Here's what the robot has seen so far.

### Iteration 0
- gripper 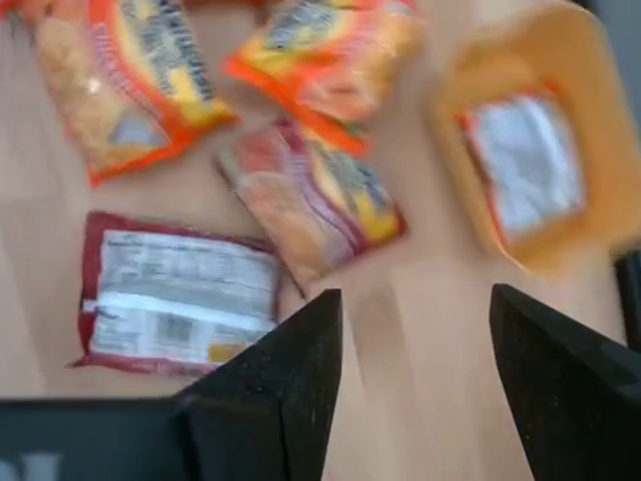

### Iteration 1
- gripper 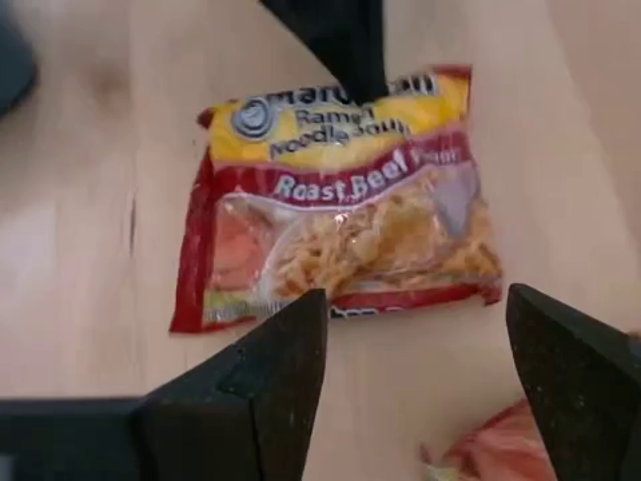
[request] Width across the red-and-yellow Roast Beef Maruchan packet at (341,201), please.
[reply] Approximately 0.148 m
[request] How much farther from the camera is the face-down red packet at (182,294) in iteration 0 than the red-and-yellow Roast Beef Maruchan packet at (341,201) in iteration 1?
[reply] 0.114 m
